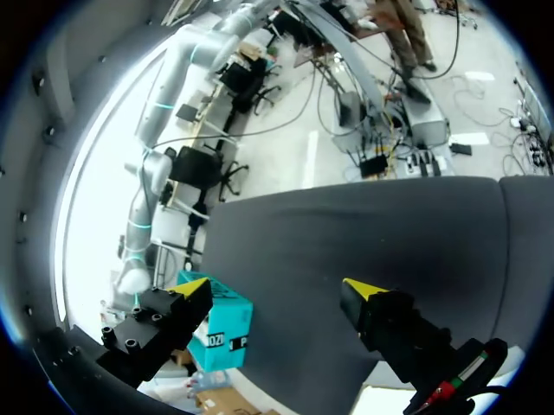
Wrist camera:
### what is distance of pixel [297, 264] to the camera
19.2 inches

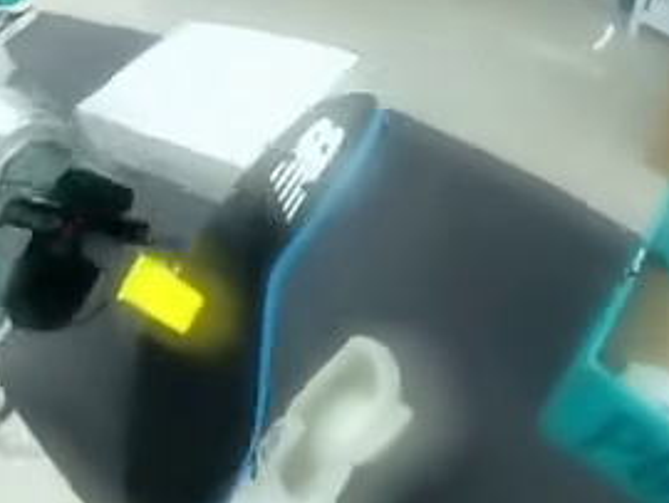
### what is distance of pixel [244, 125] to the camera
26.7 inches

